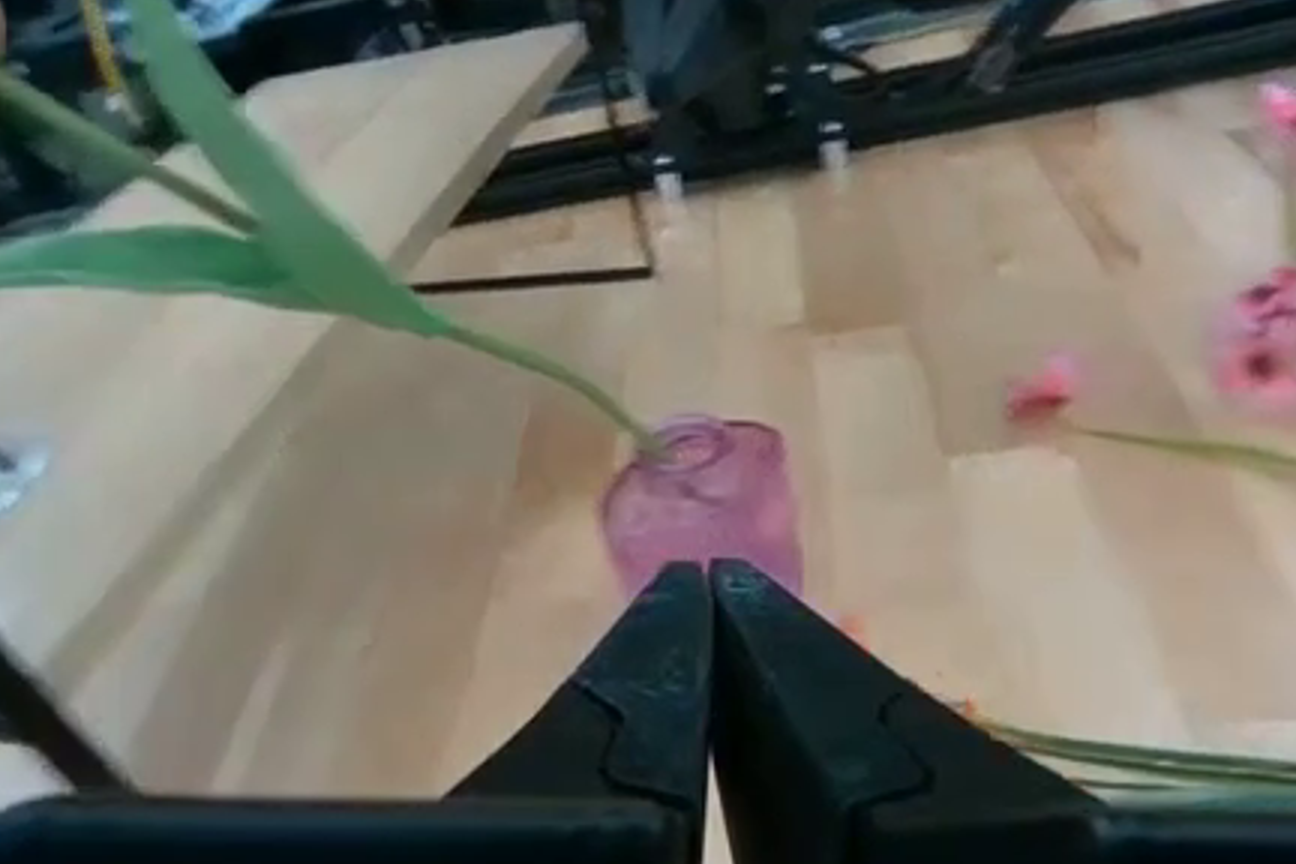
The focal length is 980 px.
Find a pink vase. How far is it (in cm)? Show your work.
Pixel: (706, 496)
Edges: (601, 506), (796, 503)
Apparent span = √((796 - 601)² + (506 - 503)²) = 195 px
Physical span ≈ 6.5 cm
Depth = focal length · physical span / apparent span = 980 · 6.5 / 195 = 32.7 cm
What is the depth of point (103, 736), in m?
0.392
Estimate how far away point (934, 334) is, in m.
0.457
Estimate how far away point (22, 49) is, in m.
1.810
